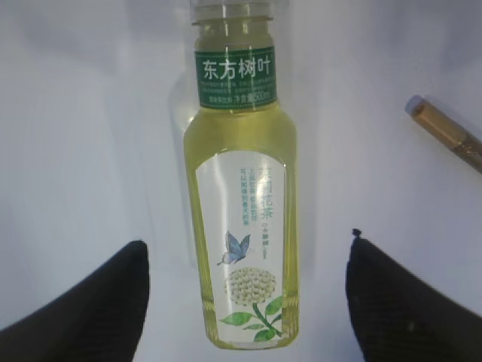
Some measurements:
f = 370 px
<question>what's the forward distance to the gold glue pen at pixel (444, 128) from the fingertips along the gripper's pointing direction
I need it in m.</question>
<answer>0.118</answer>
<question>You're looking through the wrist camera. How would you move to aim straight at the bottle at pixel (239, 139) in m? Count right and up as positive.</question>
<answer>-0.004, +0.022</answer>
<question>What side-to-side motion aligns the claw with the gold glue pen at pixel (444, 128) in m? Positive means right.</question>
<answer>+0.119</answer>
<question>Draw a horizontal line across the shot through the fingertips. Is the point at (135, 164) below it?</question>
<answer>no</answer>
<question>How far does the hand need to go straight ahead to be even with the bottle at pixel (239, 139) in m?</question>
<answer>0.071</answer>
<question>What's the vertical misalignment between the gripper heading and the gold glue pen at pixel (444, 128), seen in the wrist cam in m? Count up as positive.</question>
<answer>+0.015</answer>
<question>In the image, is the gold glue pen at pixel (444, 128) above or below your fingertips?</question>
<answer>above</answer>
